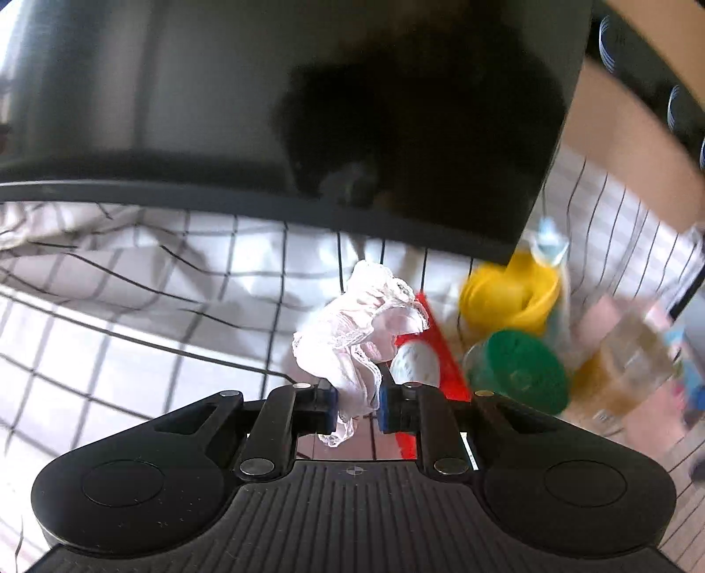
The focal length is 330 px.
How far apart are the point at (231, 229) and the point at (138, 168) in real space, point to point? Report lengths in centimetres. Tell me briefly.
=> As the crow flies, the point at (231, 229) to the point at (138, 168) is 9.6 cm.
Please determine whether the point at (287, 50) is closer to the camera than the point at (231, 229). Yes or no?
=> Yes
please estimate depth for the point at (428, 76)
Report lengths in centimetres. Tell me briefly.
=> The point at (428, 76) is at a depth of 16.6 cm.
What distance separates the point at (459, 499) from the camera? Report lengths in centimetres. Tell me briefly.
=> Measured from the camera, the point at (459, 499) is 5.1 cm away.
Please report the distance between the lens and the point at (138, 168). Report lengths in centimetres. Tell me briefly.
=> The depth of the point at (138, 168) is 18.5 cm.
